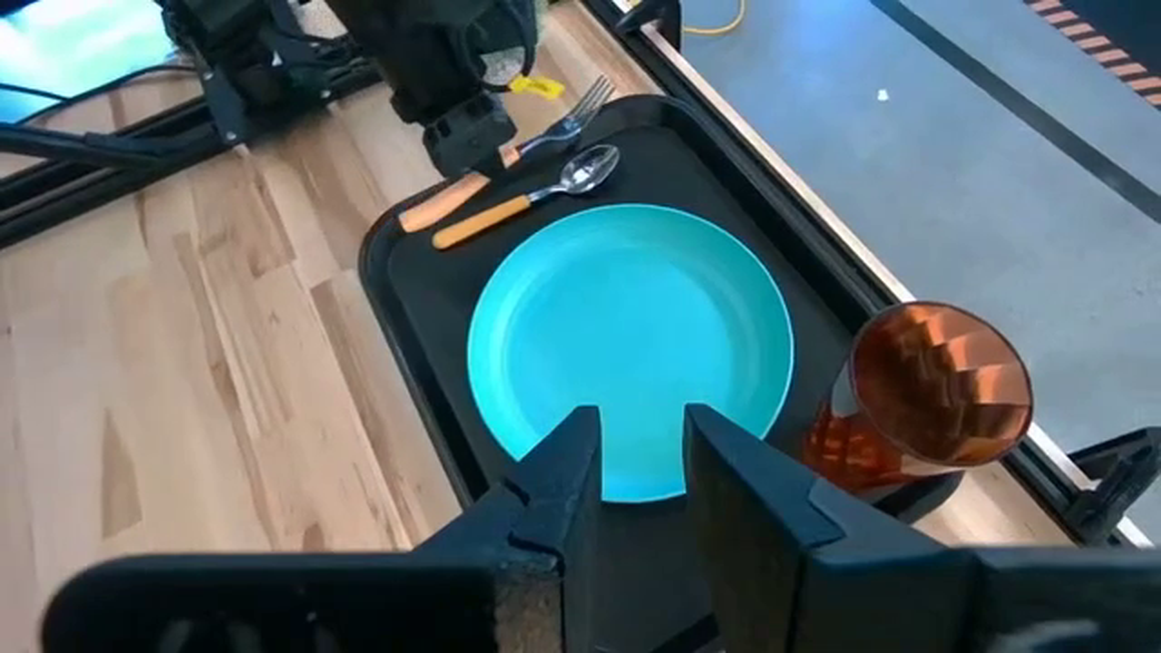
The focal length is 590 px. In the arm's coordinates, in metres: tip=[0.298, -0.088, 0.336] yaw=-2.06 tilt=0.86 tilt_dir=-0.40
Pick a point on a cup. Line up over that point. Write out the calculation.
Cup: at (926, 414)
Going straight down, the gripper lands at: (653, 588)
Gap right in the picture: about 0.175 m
Gap up in the picture: about 0.092 m
Picture right, in the arm's axes = (cos(yaw), sin(yaw)) = (cos(-2.06), sin(-2.06)) = (-0.470, -0.883)
Picture up, in the arm's axes = (-sin(yaw), cos(yaw)) = (0.883, -0.470)
Move = gap right * picture right + gap up * picture up = 0.175 * (-0.470, -0.883) + 0.092 * (0.883, -0.470) = (-0.001, -0.198) m
Goal = tip + move = (0.298, -0.088) + (-0.001, -0.198) = (0.297, -0.286) m
Distance to move = sqrt((-0.001)^2 + (-0.198)^2) = 0.198 m
Lined up before the move (within 0.02 m)? 0.198 >= 0.02, so no
